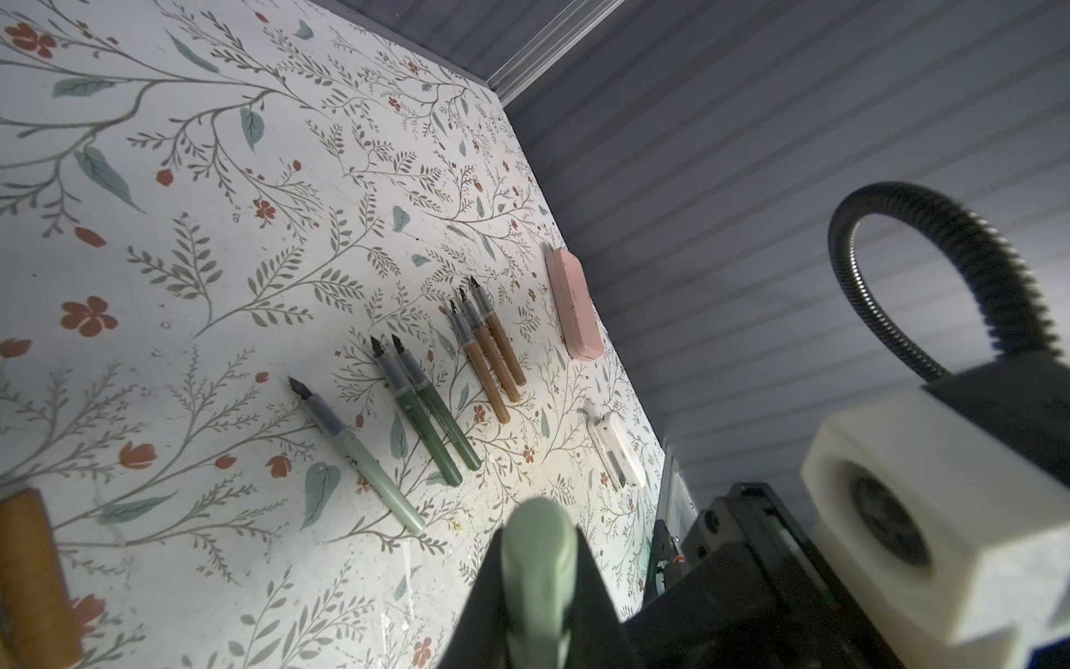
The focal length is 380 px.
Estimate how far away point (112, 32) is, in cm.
20.4
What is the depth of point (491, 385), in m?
0.357
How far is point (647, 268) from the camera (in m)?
0.696
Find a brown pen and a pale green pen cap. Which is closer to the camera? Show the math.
Brown pen: at (462, 328), depth ≈ 35.4 cm
Pale green pen cap: at (540, 542), depth ≈ 7.1 cm
Comparison: 7.1 < 35.4
Answer: pale green pen cap
